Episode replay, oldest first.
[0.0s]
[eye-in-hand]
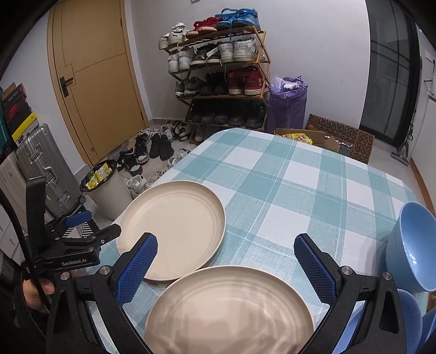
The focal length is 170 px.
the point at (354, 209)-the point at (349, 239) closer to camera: point at (349, 239)
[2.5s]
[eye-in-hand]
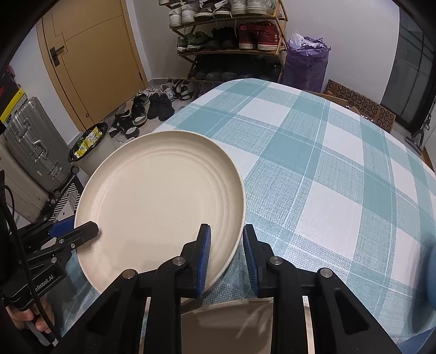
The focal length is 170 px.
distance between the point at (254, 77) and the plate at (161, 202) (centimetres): 88.5
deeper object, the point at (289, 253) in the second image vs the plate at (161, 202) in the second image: plate at (161, 202) in the second image
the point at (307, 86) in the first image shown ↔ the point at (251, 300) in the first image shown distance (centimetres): 97.4
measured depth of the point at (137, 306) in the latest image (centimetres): 5.4
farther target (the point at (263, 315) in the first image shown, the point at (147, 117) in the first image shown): point at (147, 117) in the first image shown
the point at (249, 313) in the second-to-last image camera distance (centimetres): 16.6
